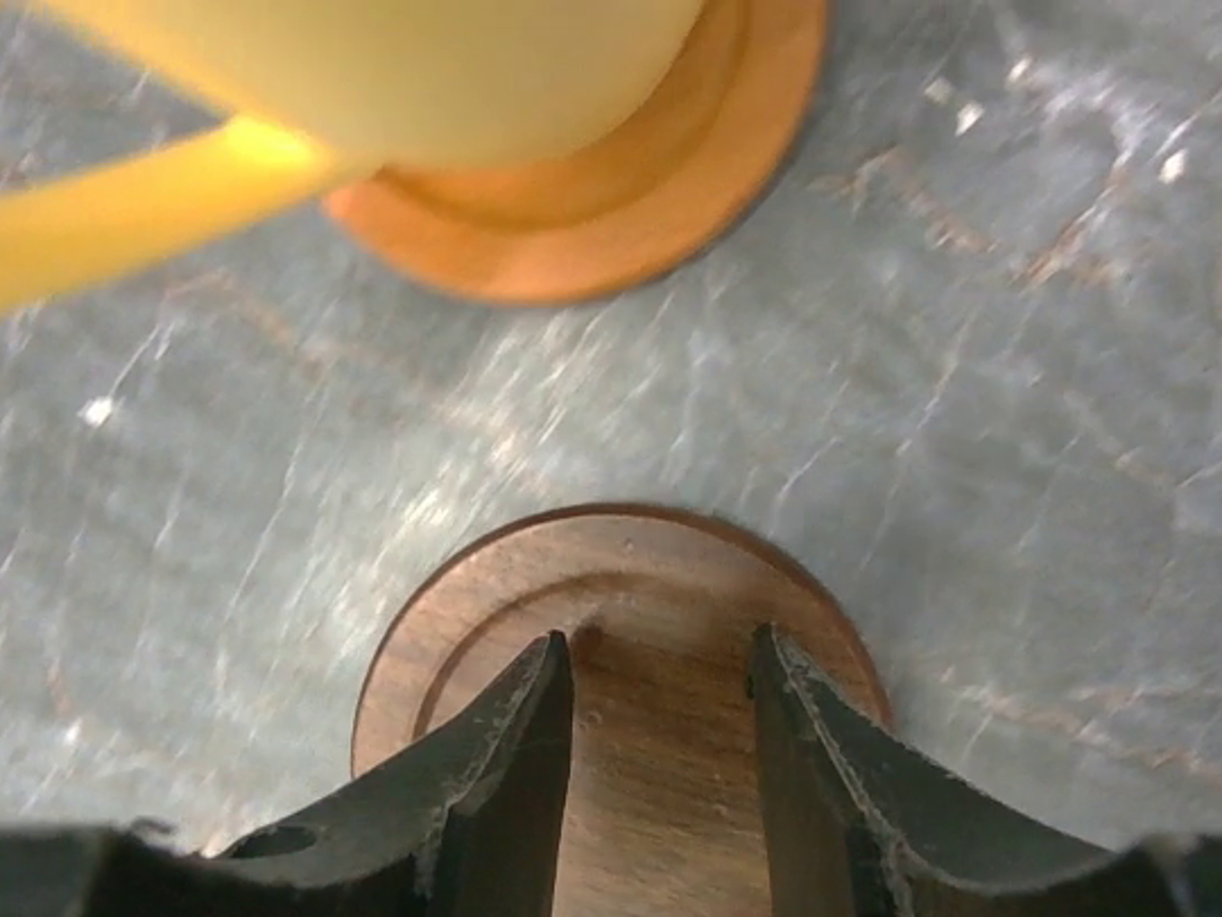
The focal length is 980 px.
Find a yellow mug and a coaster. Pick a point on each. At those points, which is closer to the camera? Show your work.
Yellow mug: at (360, 84), depth ~ 8.9 cm
Coaster: at (566, 227), depth ~ 15.0 cm
Depths: 8.9 < 15.0
Answer: yellow mug
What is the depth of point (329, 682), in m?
0.169
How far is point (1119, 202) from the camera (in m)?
0.147
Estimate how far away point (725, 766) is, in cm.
15.7
